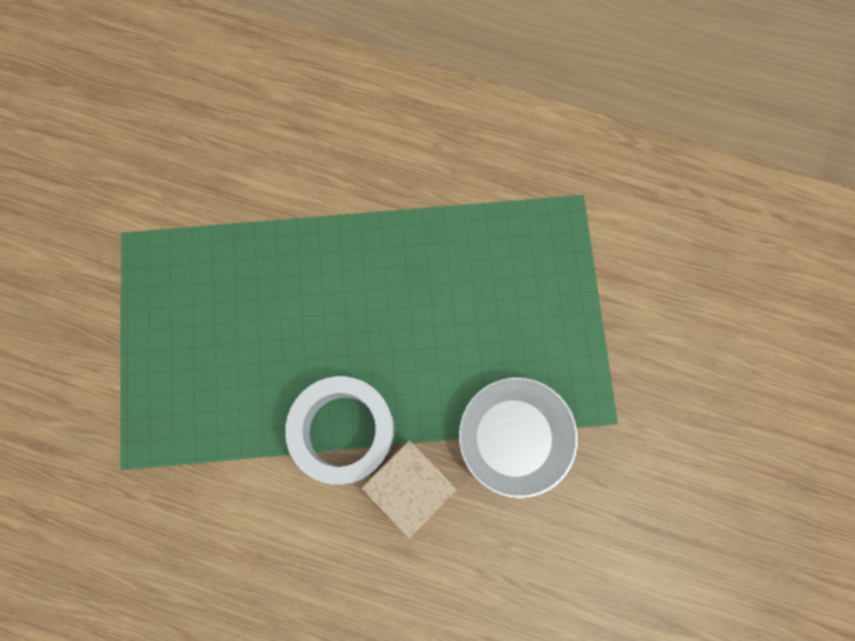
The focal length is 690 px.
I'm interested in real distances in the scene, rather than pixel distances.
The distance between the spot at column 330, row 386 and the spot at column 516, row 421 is 20 cm.
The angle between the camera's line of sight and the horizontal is 78 degrees.
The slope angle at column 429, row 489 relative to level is 0 degrees.
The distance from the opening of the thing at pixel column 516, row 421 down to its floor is 3 cm.
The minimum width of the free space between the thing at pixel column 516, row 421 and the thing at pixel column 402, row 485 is 2 cm.
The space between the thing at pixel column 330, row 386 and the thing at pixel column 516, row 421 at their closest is 7 cm.
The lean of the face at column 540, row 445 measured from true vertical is 90 degrees.
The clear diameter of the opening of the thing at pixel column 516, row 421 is 12 cm.
